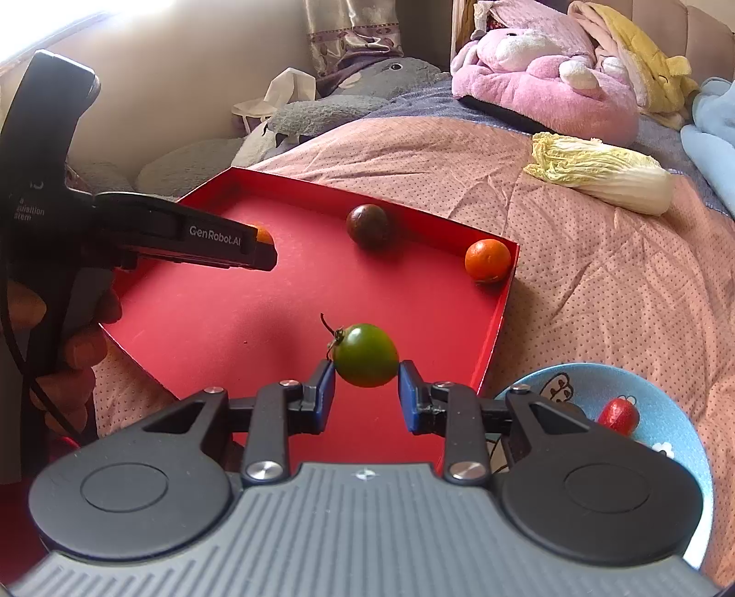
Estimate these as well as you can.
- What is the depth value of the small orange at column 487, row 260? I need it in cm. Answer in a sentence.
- The distance from the camera to the small orange at column 487, row 260 is 26.0 centimetres.
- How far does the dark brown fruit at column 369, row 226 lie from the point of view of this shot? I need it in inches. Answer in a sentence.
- The camera sees the dark brown fruit at column 369, row 226 at a depth of 11.7 inches.
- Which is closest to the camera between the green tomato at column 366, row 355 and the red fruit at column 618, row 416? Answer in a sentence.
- The nearer to the camera, of the green tomato at column 366, row 355 and the red fruit at column 618, row 416, is the green tomato.
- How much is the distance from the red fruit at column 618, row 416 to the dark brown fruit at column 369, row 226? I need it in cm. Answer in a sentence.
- In the real scene, the red fruit at column 618, row 416 and the dark brown fruit at column 369, row 226 are separated by 24.8 centimetres, point to point.
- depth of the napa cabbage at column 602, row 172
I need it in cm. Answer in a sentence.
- The camera sees the napa cabbage at column 602, row 172 at a depth of 33.4 centimetres.
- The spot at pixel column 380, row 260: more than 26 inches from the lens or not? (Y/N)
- N
